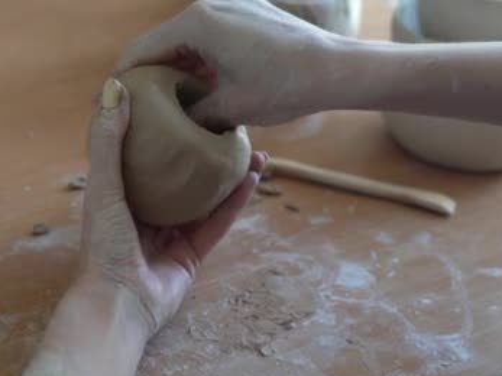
In three-dimensional space, how far apart are the surface at <0, 132> and the wooden stick tool at <365, 185>?
The distance is about 30.9 cm.
Which is farther out, the surface at <135, 158> or the surface at <0, 132>?
Probably the surface at <0, 132>.
I'd like to know the distance between the surface at <135, 158> and the surface at <181, 243>.
Roughly 9.2 cm in a straight line.
What's the camera's distance to the wooden stick tool at <365, 185>?
113.1 cm from the camera.
Camera-to-surface at <181, 243> range?
That's 104.2 cm.
Guess how far the surface at <96, 252> is from the lens.
It's about 98.9 cm away.
